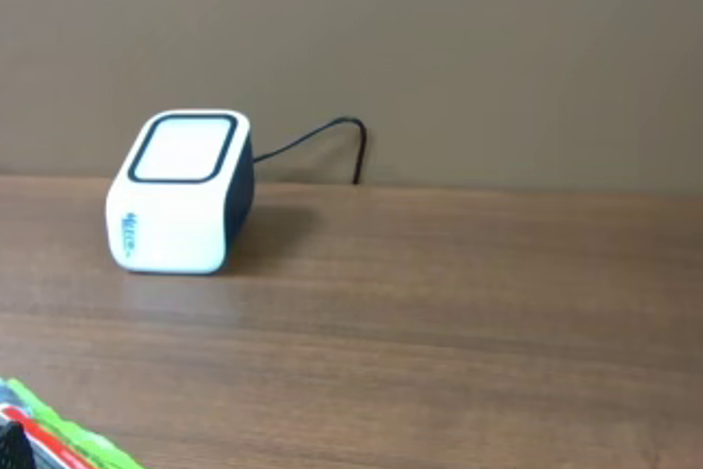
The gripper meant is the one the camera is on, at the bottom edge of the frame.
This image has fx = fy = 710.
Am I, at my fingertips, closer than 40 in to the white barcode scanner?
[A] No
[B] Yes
B
